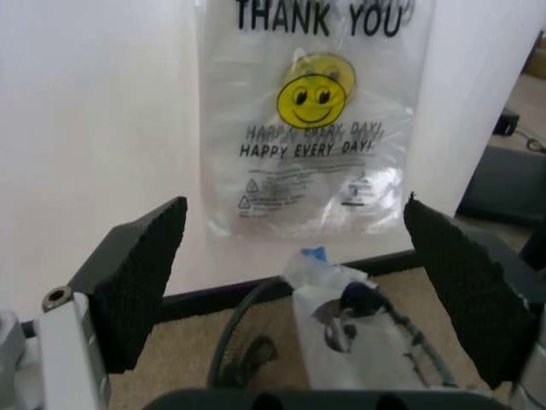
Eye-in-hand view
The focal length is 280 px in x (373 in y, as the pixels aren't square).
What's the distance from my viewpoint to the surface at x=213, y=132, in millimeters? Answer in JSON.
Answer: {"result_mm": 388}
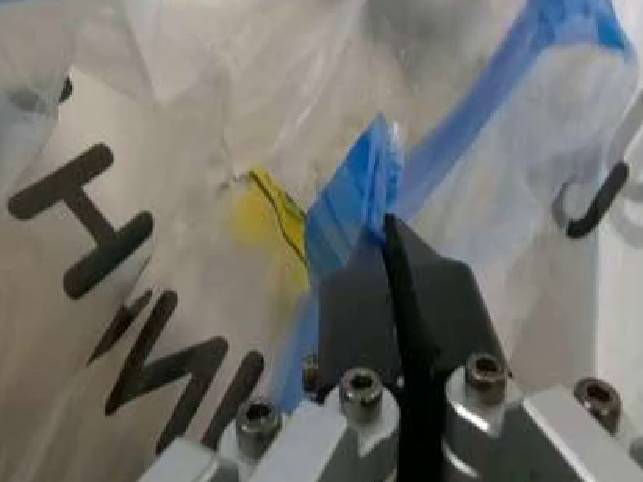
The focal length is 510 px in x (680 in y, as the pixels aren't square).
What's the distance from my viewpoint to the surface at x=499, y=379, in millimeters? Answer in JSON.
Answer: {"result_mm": 83}
